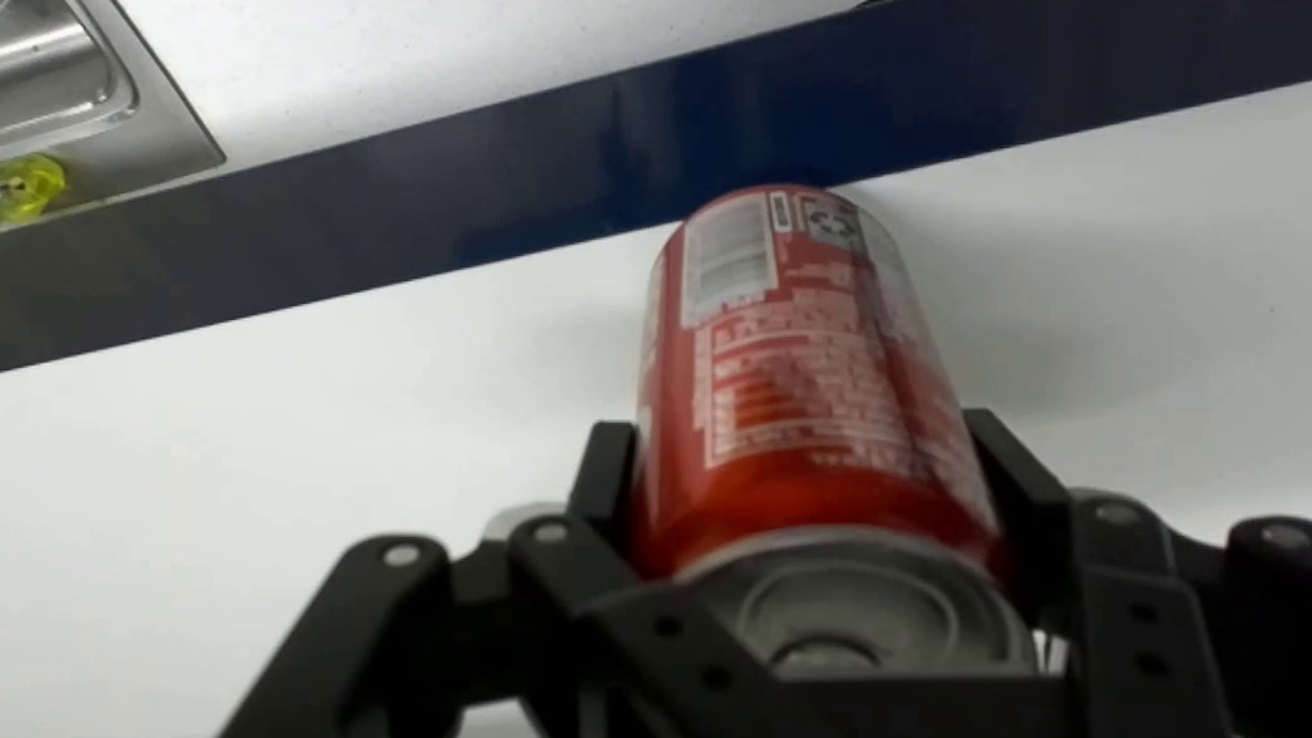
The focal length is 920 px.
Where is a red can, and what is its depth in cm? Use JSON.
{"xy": [804, 433], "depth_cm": 13.1}
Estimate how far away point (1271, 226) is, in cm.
20.5
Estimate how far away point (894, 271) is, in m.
0.176
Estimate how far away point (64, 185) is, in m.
0.974
